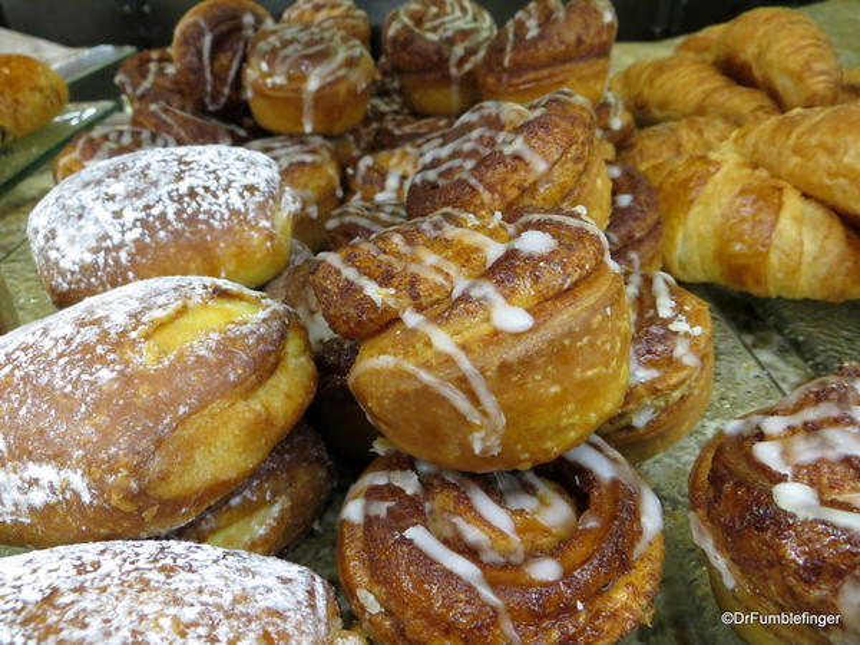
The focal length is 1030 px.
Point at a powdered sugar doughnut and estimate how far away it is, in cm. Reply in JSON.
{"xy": [162, 221], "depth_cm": 35.5}
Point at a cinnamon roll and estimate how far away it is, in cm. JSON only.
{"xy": [480, 333], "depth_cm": 27.3}
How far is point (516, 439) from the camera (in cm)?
28.2
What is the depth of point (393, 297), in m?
0.281
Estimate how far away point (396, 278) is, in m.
0.283
